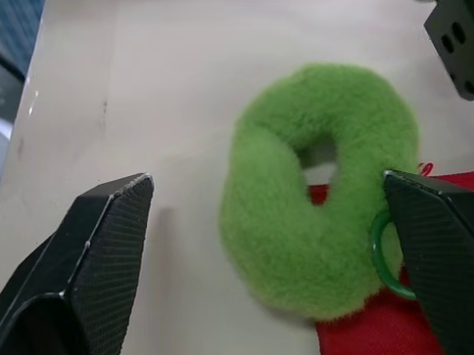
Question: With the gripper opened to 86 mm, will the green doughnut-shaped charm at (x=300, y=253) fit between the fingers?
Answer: yes

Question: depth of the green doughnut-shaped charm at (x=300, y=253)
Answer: approximately 10.1 cm

